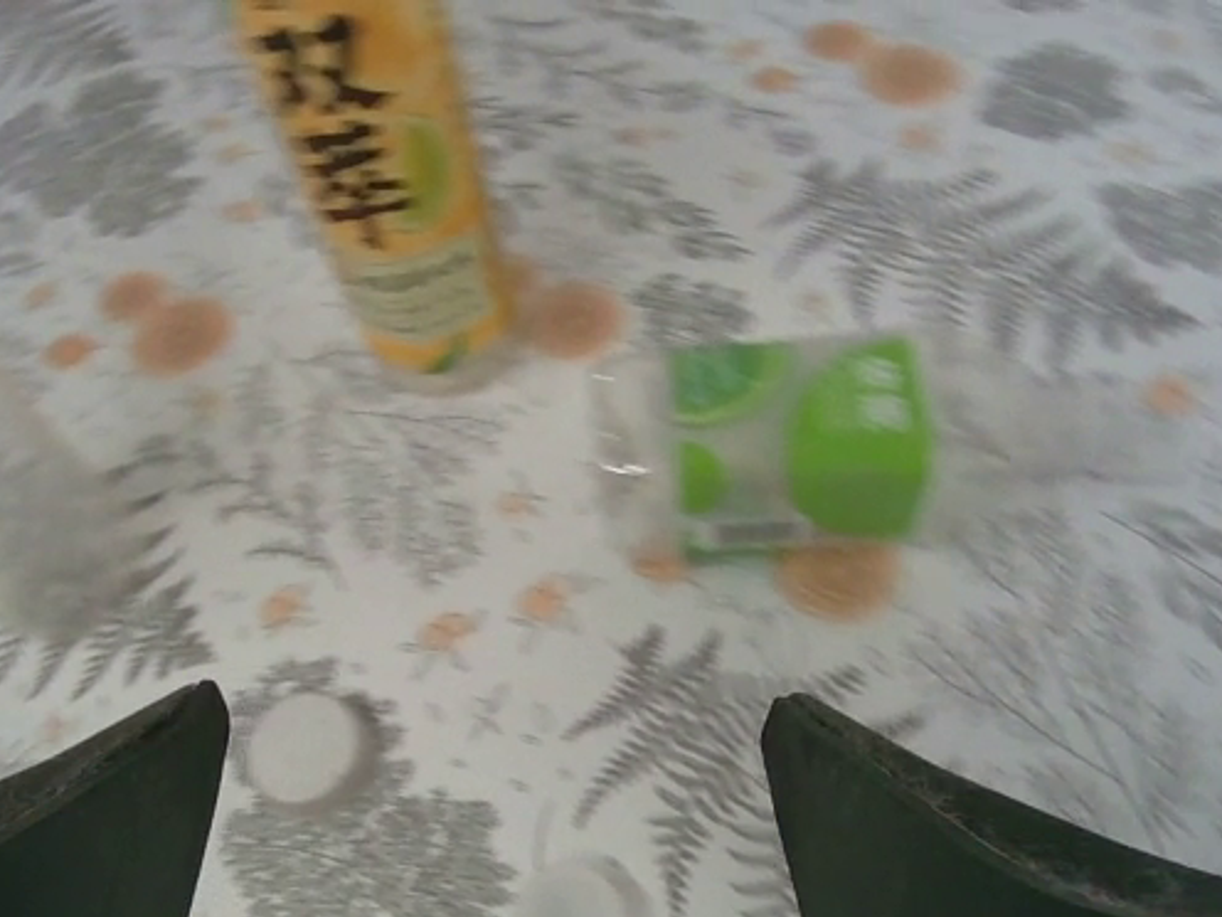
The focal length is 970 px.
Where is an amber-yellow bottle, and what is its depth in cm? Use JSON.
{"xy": [363, 87], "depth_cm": 26.9}
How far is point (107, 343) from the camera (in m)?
0.433
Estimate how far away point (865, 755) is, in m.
0.115
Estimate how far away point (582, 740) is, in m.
0.306
